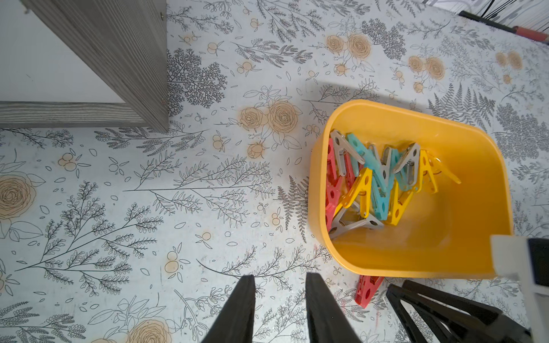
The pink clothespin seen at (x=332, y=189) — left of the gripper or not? no
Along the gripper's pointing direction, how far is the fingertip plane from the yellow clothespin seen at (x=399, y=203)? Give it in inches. roughly 5.8 inches
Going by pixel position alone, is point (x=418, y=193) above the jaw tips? yes
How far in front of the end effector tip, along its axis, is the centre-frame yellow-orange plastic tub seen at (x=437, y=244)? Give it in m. roughly 0.133 metres
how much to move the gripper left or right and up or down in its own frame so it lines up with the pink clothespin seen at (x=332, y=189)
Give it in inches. 2.7 inches to the right, 1.4 inches down
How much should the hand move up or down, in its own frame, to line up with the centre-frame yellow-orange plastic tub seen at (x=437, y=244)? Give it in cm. 11.8 centimetres down
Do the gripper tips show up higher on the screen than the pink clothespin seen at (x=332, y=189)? no
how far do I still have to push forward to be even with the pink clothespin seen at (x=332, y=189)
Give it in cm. roughly 13.4 centimetres
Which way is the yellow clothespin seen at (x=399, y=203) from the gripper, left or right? right
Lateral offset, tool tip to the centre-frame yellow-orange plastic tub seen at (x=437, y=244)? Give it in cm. 22.4 centimetres to the right
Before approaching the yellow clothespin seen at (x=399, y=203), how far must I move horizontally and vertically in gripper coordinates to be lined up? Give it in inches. 6.4 inches to the right, 2.4 inches down
